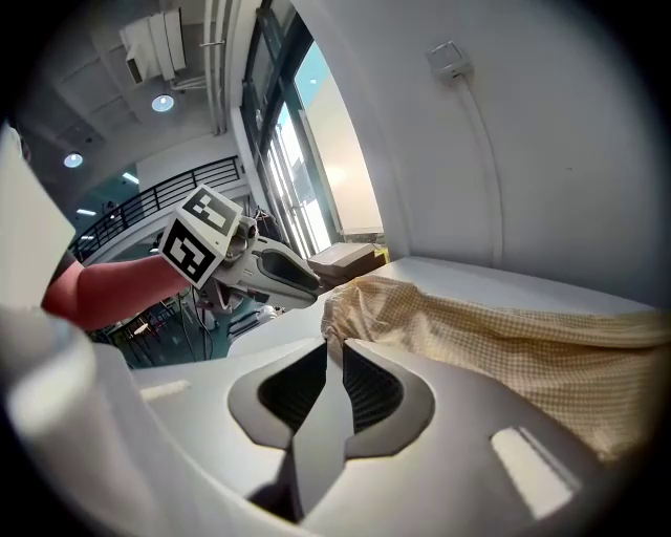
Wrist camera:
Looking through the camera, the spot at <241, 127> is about 2.814 metres away.
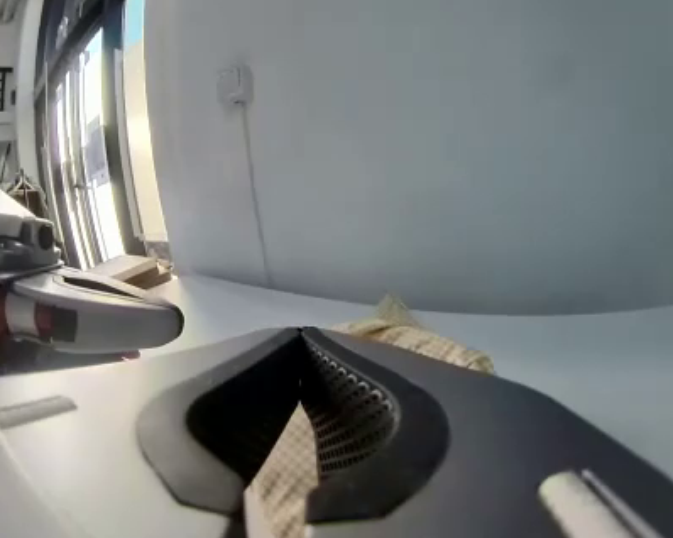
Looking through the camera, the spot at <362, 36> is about 0.363 metres away.
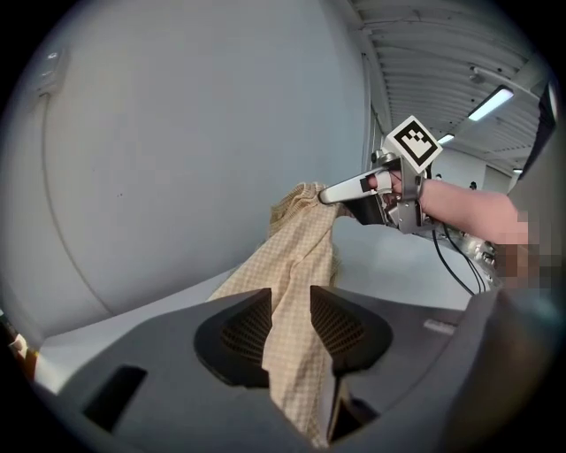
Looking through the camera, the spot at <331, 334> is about 0.071 metres away.
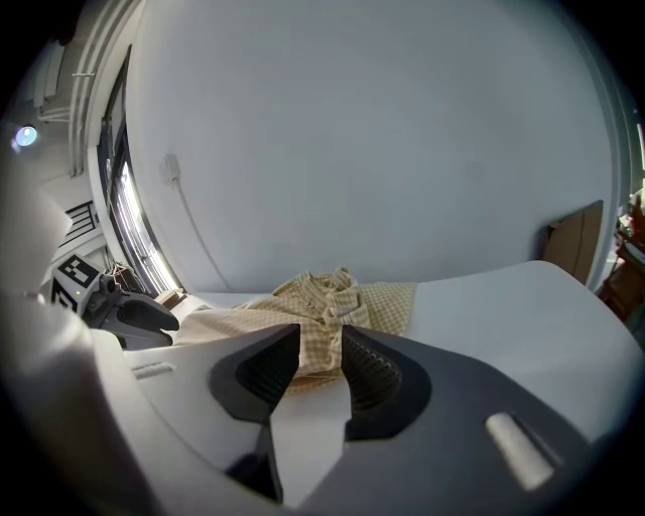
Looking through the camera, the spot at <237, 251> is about 0.437 metres away.
